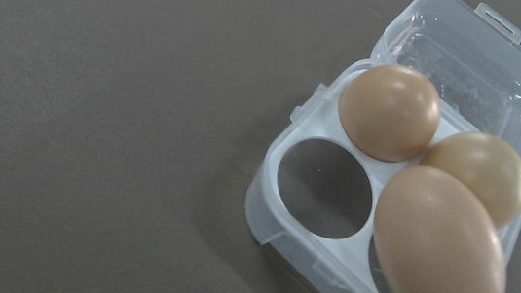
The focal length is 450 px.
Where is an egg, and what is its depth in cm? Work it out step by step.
Location: (438, 249)
Edges: (374, 240), (499, 240)
Span in pixels = 499 - 374 = 125 px
Actual span: about 4.1 cm
Distance = focal length * actual span / span in pixels = 450 * 4.1 / 125 = 14.8 cm
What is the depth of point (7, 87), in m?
0.19
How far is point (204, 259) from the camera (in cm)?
17.9
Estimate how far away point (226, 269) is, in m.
0.18
